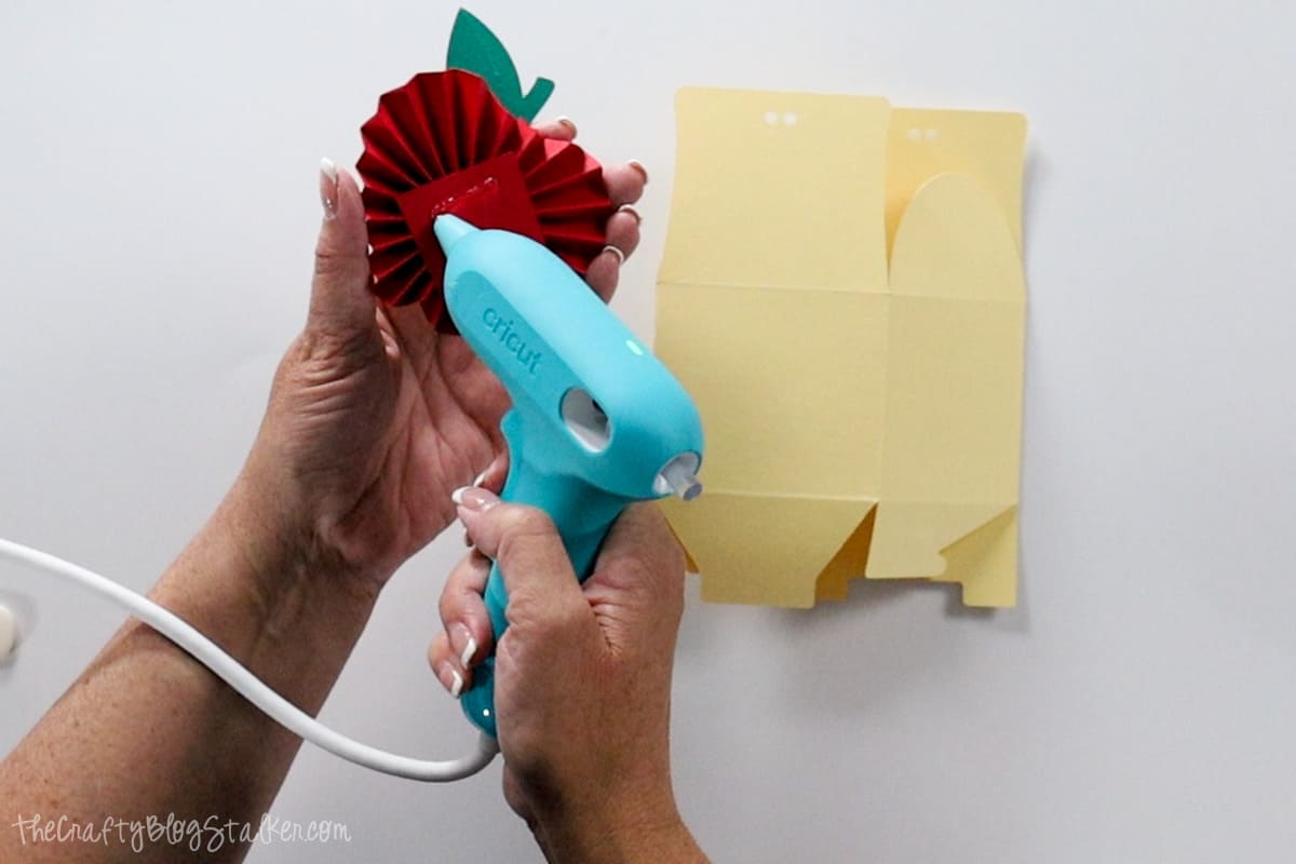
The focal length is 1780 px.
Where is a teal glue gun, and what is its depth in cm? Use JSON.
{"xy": [563, 401], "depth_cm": 57.2}
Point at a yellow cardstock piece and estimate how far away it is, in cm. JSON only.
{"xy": [847, 341], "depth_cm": 69.5}
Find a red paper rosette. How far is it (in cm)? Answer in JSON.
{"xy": [468, 184], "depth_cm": 63.3}
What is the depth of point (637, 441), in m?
0.550
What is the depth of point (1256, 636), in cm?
71.1
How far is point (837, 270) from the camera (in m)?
0.694
